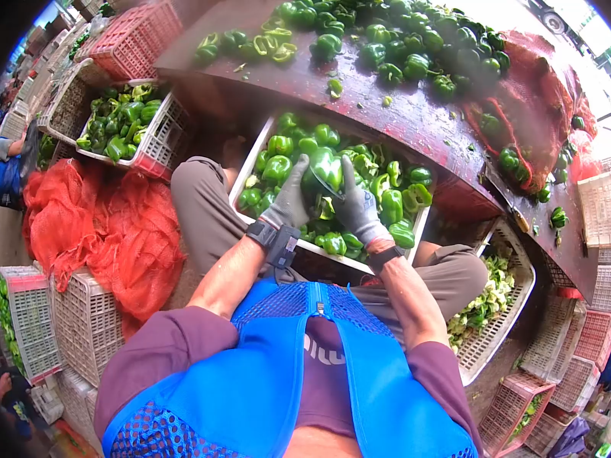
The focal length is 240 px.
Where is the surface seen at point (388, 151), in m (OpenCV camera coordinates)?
(0.224, -0.218, 0.595)

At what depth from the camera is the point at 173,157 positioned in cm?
82.8

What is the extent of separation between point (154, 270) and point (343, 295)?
2.587 feet

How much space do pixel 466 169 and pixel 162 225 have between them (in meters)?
1.08

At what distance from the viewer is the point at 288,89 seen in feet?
1.84

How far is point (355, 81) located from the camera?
1.861ft

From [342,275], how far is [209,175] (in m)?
0.60

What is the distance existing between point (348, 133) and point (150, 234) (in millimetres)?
816

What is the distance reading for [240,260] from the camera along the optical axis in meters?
0.37

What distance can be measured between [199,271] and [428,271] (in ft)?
1.72

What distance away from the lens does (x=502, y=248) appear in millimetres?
640

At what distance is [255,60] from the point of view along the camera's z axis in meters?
0.56

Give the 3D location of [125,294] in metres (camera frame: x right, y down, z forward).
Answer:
(-0.645, 0.218, 0.629)

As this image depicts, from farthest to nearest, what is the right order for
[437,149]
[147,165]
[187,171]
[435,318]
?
[147,165] → [437,149] → [187,171] → [435,318]

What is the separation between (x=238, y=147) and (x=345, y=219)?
671 mm

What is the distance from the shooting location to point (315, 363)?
0.703 feet

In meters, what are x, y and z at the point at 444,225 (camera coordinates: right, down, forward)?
(0.555, -0.020, 0.830)

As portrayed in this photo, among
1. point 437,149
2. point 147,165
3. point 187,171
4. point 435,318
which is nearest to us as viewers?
point 435,318

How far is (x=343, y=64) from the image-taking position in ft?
1.88

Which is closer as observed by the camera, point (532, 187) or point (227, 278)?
point (227, 278)

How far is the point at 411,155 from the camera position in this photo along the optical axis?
1.900 ft

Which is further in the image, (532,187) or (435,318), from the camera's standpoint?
(532,187)
